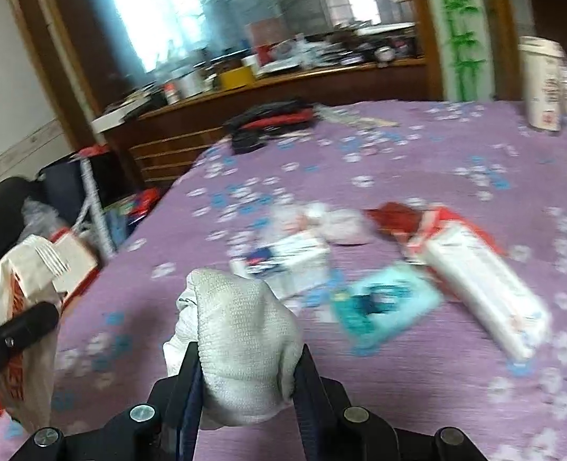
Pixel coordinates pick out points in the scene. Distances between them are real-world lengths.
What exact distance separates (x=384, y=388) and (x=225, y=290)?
14.1 centimetres

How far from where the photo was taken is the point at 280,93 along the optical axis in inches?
34.29

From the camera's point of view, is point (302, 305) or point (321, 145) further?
point (321, 145)

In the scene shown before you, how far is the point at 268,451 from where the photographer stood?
16.5 centimetres

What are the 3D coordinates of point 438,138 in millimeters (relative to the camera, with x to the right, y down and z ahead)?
(266, -160, 494)

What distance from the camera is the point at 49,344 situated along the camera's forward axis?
0.475 feet

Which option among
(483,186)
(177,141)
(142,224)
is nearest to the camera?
(483,186)

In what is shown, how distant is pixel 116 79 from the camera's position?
3.838ft

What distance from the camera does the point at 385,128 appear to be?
571 millimetres

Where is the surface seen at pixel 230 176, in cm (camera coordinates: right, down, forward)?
(-8.5, -8.9, 52.4)

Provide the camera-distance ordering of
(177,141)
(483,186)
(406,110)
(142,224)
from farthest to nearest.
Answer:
(177,141), (406,110), (142,224), (483,186)

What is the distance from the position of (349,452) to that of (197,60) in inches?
47.19

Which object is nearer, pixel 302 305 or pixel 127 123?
pixel 302 305

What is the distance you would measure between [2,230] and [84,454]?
1333 mm

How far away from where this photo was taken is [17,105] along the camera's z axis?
44.15 inches

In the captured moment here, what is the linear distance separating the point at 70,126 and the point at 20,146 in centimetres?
30.5

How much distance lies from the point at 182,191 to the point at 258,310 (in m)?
0.451

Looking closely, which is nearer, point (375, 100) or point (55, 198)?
point (375, 100)

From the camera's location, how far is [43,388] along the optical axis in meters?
0.129

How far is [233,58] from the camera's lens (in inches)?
37.60

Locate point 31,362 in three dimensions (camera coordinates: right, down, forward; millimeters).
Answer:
(-140, 71, 129)

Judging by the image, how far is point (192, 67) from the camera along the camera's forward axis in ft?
3.210

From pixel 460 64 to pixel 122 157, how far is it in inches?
51.52
